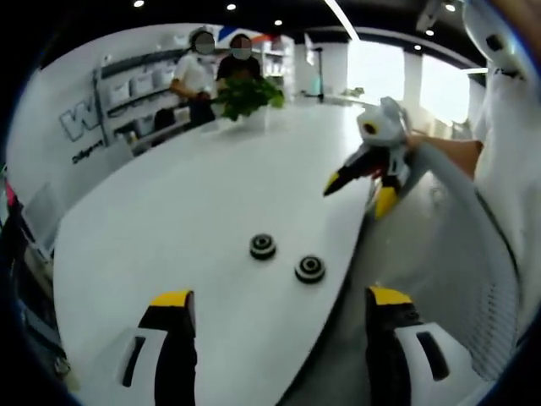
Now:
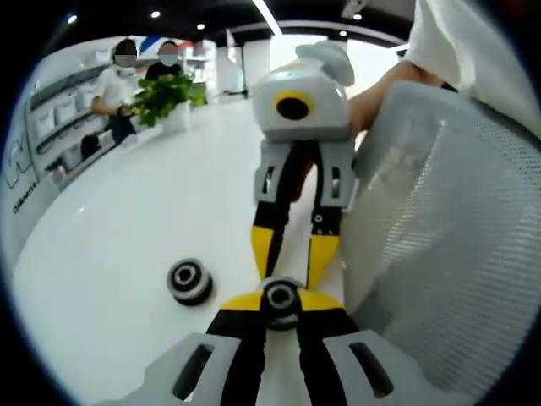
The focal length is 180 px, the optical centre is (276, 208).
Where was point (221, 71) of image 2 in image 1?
[299, 71]
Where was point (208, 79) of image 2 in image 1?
[286, 74]
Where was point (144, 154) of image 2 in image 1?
[228, 145]
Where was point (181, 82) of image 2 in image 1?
[265, 88]
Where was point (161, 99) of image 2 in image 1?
[245, 100]
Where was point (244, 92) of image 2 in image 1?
[320, 96]
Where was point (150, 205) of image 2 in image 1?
[237, 193]
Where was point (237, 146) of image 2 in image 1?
[307, 159]
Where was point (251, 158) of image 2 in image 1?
[317, 173]
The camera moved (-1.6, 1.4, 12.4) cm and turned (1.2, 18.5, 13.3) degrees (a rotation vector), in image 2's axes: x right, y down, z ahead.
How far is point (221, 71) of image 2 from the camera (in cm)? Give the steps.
Match in image 1: (299, 71)
Lens distortion: too large to triangulate
Estimated depth ≈ 357.6 cm
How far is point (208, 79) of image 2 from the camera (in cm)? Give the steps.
Match in image 1: (286, 74)
Lens distortion: too large to triangulate
Estimated depth ≈ 319.2 cm
